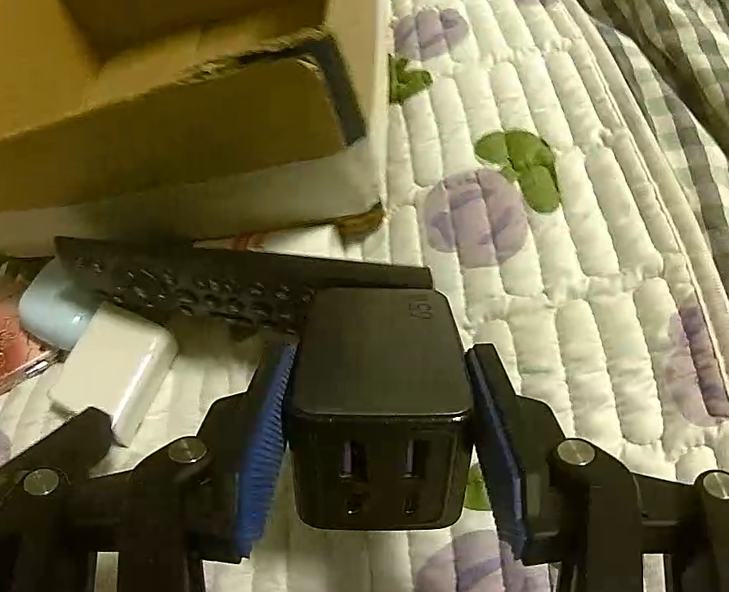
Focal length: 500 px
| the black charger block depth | 10.1 cm |
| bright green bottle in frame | No |
